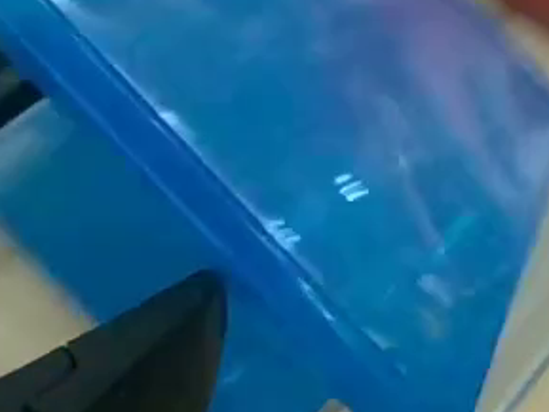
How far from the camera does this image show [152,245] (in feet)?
0.614

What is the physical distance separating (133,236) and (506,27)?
172 millimetres

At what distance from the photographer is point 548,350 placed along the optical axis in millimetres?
221

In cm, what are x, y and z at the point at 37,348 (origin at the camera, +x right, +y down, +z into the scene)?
(-7.2, 4.4, 20.1)

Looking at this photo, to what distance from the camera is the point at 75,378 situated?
0.070 meters

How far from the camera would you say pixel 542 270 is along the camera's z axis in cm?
22.7

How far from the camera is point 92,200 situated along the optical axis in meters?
0.189

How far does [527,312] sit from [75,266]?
159 mm

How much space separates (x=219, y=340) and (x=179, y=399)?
20 millimetres

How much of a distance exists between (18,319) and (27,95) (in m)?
0.069

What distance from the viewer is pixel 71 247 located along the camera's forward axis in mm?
191

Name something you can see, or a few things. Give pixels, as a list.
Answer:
- blue jewel case (297, 177)

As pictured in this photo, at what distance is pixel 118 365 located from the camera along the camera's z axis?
73 millimetres

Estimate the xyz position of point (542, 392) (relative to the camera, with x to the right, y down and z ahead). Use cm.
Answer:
(9.9, 6.9, 21.7)

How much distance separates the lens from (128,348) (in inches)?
3.06
